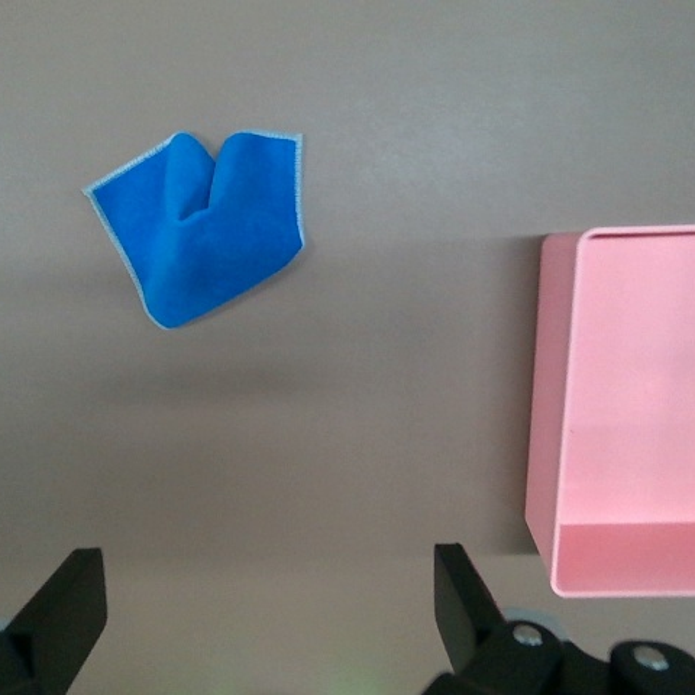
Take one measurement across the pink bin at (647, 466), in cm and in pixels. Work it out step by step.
Real size ≈ 32.5 cm
Edges: (647, 228), (647, 594)
Size in pixels = 594 - 228 = 366 px
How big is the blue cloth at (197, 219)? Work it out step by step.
Real size ≈ 18.7 cm
Edges: (123, 258), (300, 166)
Size in pixels = sqrt((300 - 123)^2 + (258 - 166)^2) = 199 px
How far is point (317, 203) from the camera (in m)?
0.52
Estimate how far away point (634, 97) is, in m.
0.48
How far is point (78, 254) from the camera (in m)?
0.54
